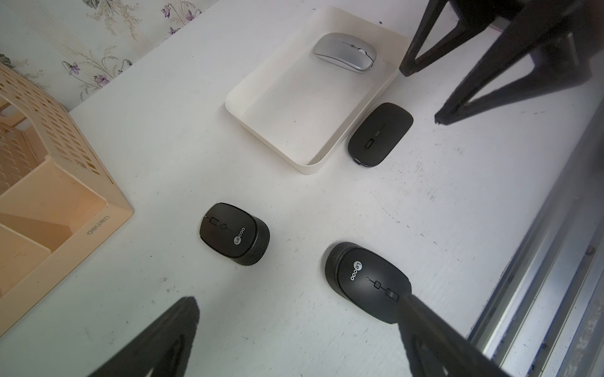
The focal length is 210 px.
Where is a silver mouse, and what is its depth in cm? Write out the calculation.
Pixel: (344, 51)
Endpoints: (339, 66), (351, 35)
Span in pixels = √((351 − 339)² + (66 − 35)²) = 33 px
Actual span ≈ 6.3 cm
Distance from the camera = focal length × actual span / span in pixels = 210 × 6.3 / 33 = 40.1 cm
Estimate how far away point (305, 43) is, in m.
0.41
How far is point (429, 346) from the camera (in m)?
0.07
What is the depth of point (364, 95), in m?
0.35
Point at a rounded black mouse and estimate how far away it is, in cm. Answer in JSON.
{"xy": [366, 280], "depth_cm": 23.2}
